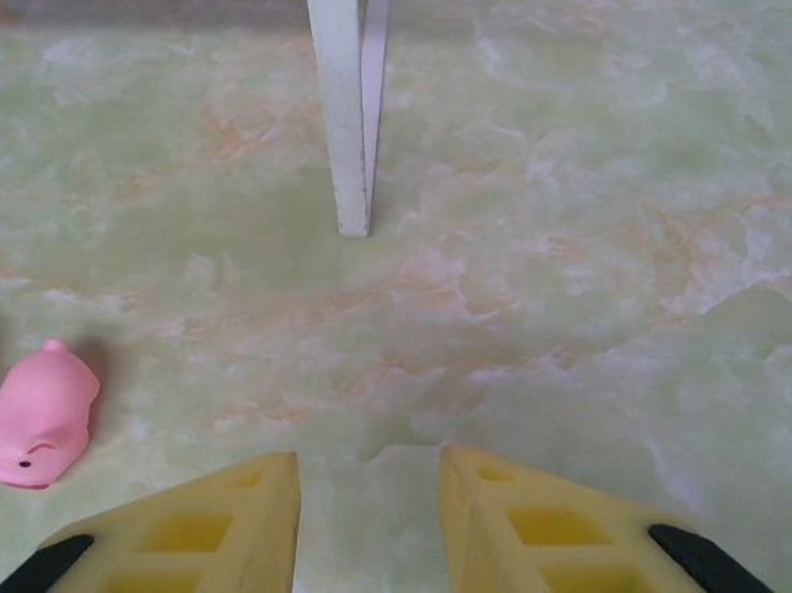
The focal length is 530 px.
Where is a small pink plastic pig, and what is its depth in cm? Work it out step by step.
Pixel: (33, 435)
Edges: (3, 384), (76, 457)
Apparent size = sqrt((76 - 3)^2 + (457 - 384)^2) = 103 px
Actual size ≈ 3.5 cm
Depth = focal length * actual size / apparent size = 530 * 3.5 / 103 = 18.0 cm
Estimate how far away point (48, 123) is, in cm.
26.4
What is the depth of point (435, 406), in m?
0.196
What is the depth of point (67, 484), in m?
0.187
